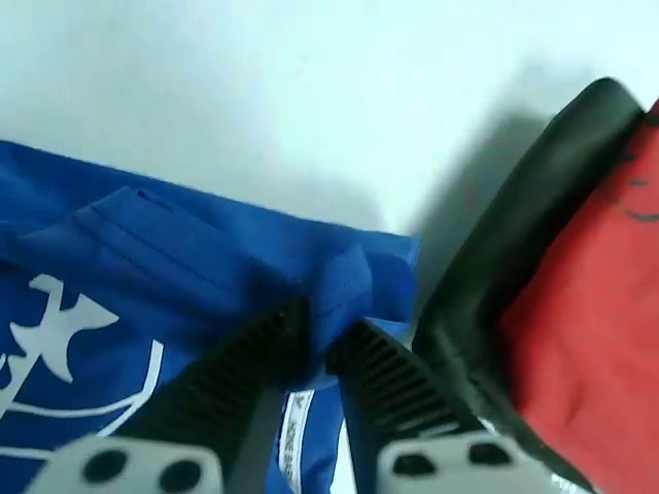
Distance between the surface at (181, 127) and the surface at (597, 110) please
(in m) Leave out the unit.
0.185
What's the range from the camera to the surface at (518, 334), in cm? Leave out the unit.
16.9
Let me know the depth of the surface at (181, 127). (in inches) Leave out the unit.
8.5
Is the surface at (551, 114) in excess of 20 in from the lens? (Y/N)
N
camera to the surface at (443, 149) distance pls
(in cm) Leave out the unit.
22.8
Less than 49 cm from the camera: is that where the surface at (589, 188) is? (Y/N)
Y
